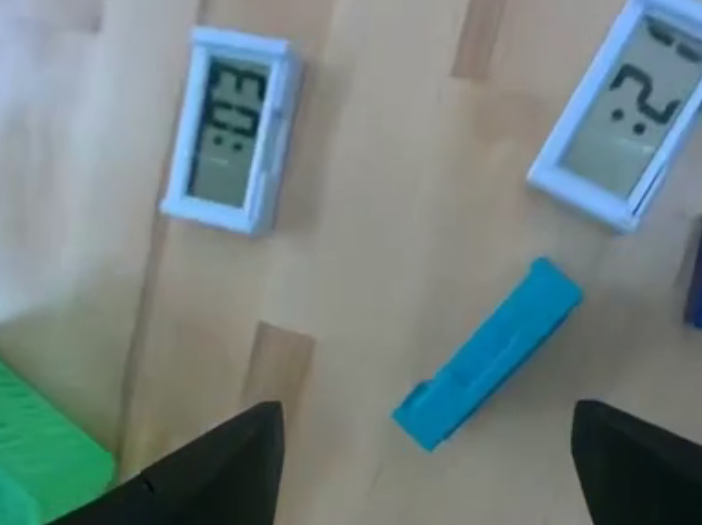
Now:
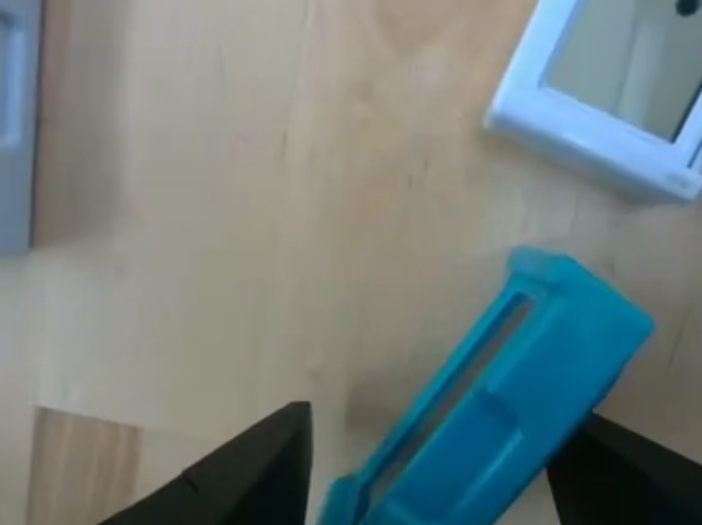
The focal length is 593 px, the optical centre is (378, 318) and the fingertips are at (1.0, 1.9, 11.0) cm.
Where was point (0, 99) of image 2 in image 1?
[272, 154]
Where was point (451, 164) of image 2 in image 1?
[506, 206]
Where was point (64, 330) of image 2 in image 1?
[282, 279]
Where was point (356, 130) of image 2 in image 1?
[455, 184]
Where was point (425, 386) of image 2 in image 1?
[478, 327]
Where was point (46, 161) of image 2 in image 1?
[285, 187]
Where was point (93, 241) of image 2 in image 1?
[305, 231]
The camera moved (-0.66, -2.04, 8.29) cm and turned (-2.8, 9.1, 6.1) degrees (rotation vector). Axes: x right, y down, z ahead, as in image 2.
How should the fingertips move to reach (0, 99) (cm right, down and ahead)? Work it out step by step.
Same point in image 1: (272, 154)
Lens distortion: small
Corrected for the turn = (272, 154) rotated by (2.8, -9.1, -6.1) degrees = (149, 132)
Disparity in x = 149 − 0 = 149 px
Pixels from centre = 149 − 378 = -229 px
Depth = (focal length × move right − pixels from centre × move ahead) / disparity = (593 × (-0.66) − (-229) × 8.29) / 149 = (-391.38 − (-1898.41)) / 149 = 1507.03 / 149 = 10.1 cm
Right of the camera = (x − centre x) × depth / focal length = (0 − 378) × 10.1 / 593 = -6.4 cm
Down from the camera = (y − centre y) × depth / focal length = (99 − 318) × 10.1 / 593 = -3.7 cm
From the fingertips = (right, down, depth) − fingertips = (-6.4, -3.7, 10.1) − (1.0, 1.9, 11.0) = (-7.4, -5.6, -0.9) cm
Would the fingertips close on that exact spot? no
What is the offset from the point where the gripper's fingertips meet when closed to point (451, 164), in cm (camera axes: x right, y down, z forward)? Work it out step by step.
Same point in image 1: (506, 206)
Lens distortion: small
Corrected for the turn = (506, 206) rotated by (2.8, -9.1, -6.1) degrees = (397, 170)
Disparity in x = 397 − 451 = -54 px
Pixels from centre = 397 − 378 = 19 px
Depth = (focal length × move right − pixels from centre × move ahead) / disparity = (593 × (-0.66) − 19 × 8.29) / (-54) = (-391.38 − 157.51) / (-54) = -548.89 / (-54) = 10.2 cm
Right of the camera = (x − centre x) × depth / focal length = (451 − 378) × 10.2 / 593 = 1.3 cm
Down from the camera = (y − centre y) × depth / focal length = (164 − 318) × 10.2 / 593 = -2.6 cm
From the fingertips = (right, down, depth) − fingertips = (1.3, -2.6, 10.2) − (1.0, 1.9, 11.0) = (0.3, -4.5, -0.8) cm
Would the fingertips close on that exact spot? no
